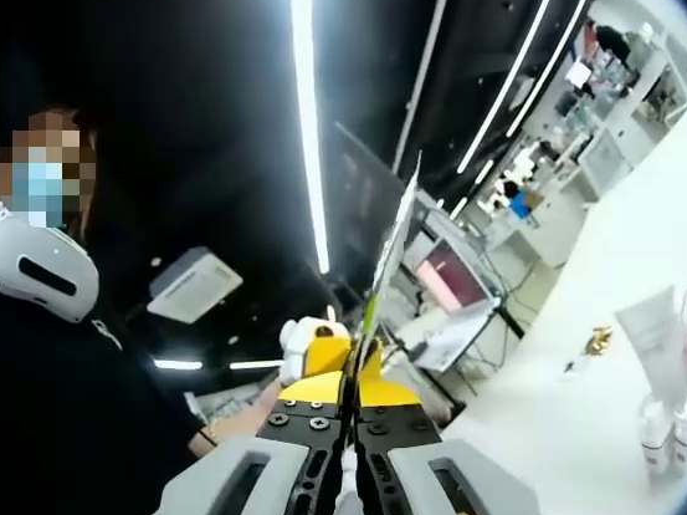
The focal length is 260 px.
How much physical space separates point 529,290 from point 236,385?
5.539 metres

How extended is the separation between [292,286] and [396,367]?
9.722 ft

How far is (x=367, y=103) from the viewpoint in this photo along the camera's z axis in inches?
100.19

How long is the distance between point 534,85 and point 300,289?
600.6 centimetres

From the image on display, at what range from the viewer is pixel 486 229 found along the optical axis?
10.879 ft

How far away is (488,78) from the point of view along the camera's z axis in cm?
318.2

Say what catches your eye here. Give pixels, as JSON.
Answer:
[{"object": "edge-on sachet", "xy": [386, 254]}]

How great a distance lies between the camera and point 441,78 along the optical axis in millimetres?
2730

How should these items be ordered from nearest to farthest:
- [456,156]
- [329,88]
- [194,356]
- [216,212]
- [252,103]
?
[252,103] < [329,88] < [216,212] < [194,356] < [456,156]

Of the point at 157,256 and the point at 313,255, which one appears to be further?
the point at 313,255

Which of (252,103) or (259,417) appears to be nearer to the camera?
(259,417)

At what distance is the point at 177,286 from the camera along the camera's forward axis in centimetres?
226.2

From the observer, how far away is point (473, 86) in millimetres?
3168

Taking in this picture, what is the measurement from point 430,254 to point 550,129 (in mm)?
4822

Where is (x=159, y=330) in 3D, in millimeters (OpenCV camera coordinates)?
(-2562, 1025, 2896)

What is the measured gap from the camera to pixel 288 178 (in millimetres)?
2699

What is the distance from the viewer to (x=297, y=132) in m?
2.318

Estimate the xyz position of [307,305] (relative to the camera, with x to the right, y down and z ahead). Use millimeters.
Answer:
(-690, 919, 4942)
